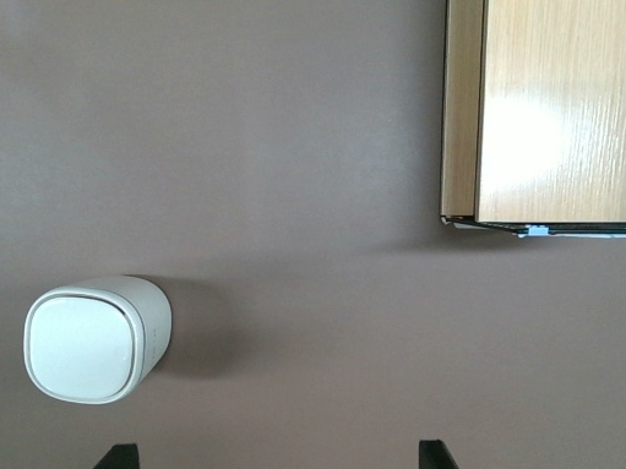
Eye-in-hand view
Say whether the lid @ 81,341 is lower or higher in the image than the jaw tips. higher
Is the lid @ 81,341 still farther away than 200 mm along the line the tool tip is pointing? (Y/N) Y
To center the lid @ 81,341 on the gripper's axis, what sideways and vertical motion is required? left 0.244 m, down 0.063 m
